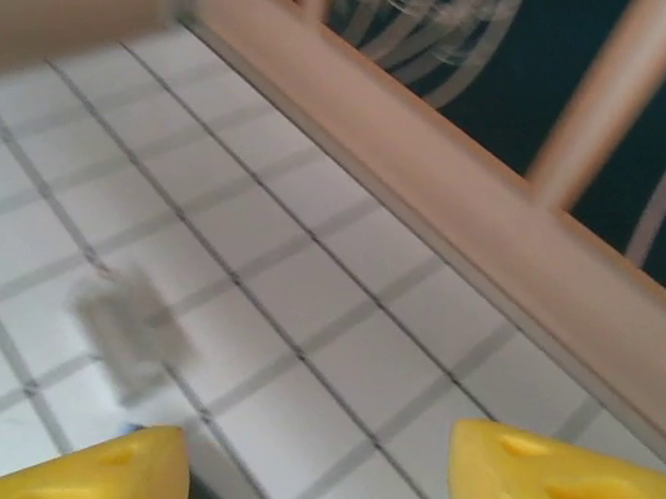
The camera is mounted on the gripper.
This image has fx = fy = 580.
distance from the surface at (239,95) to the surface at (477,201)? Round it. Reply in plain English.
The distance separating the surface at (239,95) and the surface at (477,201) is roughly 0.34 metres.

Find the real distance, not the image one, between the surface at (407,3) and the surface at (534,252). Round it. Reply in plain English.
Measured in 3D, the distance from the surface at (407,3) to the surface at (534,252) is 0.28 metres.

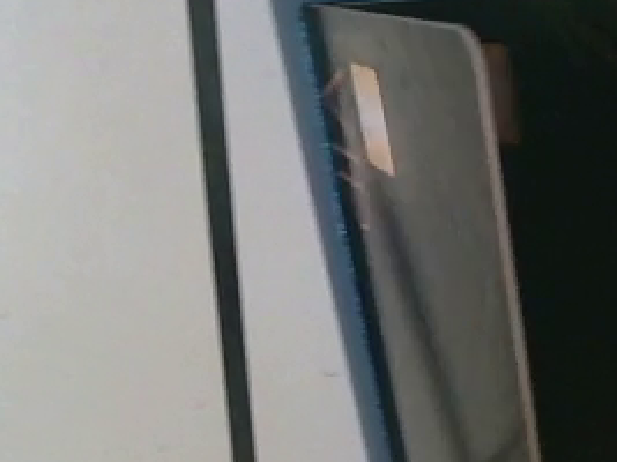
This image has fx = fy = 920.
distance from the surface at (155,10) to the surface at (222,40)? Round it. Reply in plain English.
The distance separating the surface at (155,10) and the surface at (222,40) is roughly 0.01 metres.

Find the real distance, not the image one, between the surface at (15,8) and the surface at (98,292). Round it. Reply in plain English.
Measured in 3D, the distance from the surface at (15,8) to the surface at (98,292) is 0.04 metres.

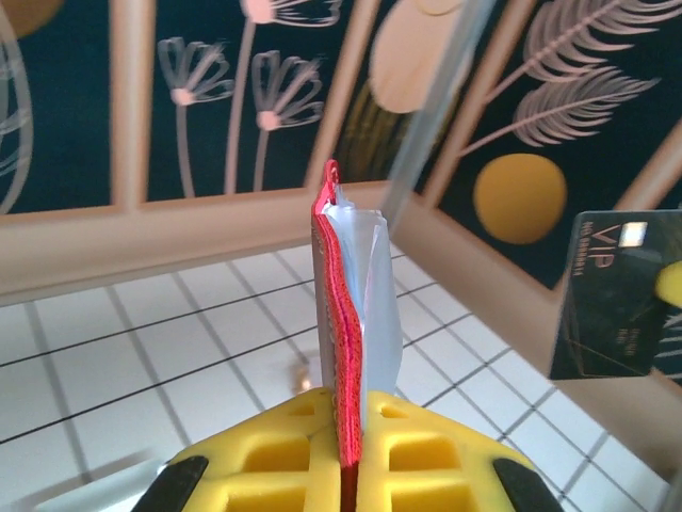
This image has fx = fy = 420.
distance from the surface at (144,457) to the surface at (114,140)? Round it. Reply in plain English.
The distance separating the surface at (144,457) and the surface at (114,140) is roughly 0.40 metres.

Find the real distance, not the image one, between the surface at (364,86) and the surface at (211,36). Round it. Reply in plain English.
Measured in 3D, the distance from the surface at (364,86) to the surface at (211,36) is 0.31 metres.

